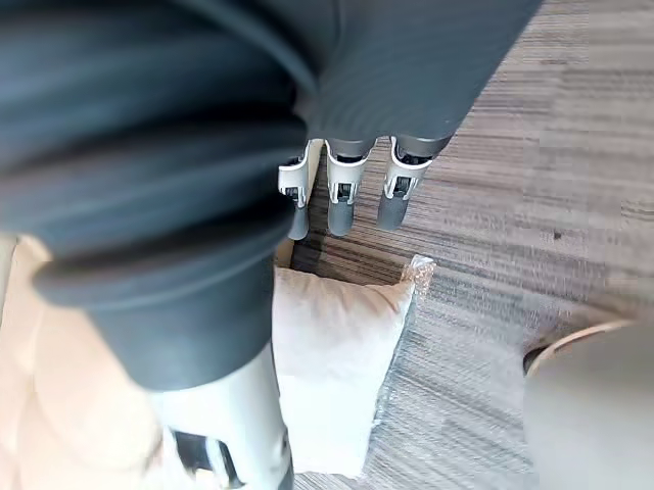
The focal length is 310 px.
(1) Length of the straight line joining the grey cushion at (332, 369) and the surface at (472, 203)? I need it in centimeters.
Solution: 37.4
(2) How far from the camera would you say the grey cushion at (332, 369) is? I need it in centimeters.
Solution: 50.0
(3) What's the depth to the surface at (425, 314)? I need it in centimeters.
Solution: 58.1
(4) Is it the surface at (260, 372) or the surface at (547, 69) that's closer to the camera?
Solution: surface at (260, 372)
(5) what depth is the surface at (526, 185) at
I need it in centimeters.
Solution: 50.4
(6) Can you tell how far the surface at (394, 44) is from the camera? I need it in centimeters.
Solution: 6.1
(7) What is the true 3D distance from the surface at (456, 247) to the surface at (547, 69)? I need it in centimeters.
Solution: 31.5
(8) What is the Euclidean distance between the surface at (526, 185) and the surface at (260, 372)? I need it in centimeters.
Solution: 57.7
